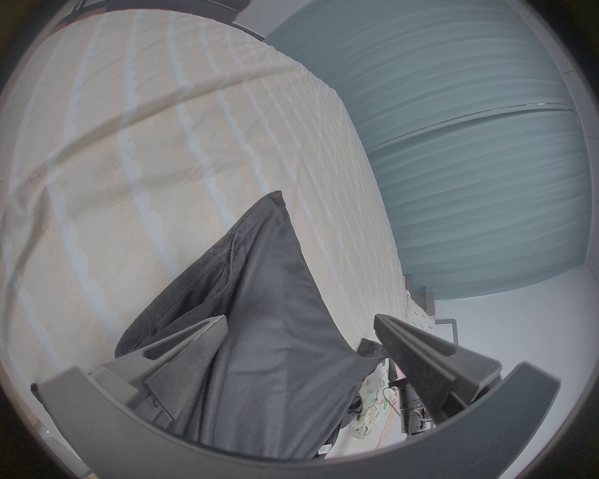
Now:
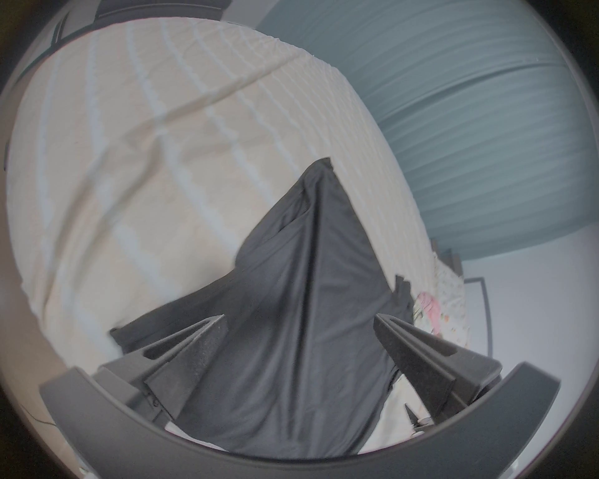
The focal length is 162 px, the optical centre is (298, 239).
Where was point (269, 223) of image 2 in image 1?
[161, 302]
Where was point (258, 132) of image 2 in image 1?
[180, 162]
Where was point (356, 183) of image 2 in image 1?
[321, 228]
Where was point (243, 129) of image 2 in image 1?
[159, 159]
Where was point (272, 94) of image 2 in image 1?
[229, 108]
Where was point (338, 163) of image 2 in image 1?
[301, 204]
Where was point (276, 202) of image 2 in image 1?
[179, 269]
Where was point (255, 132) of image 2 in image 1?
[176, 162]
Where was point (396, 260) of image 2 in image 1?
[360, 315]
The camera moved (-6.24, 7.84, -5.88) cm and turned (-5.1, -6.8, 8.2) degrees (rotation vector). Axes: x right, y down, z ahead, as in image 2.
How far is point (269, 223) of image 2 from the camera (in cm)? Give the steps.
In image 1: (161, 302)
Lens distortion: too large to triangulate
Depth by eye ≈ 18.6 cm
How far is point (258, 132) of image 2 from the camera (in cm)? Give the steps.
In image 1: (180, 162)
Lens distortion: too large to triangulate
Depth by eye ≈ 20.7 cm
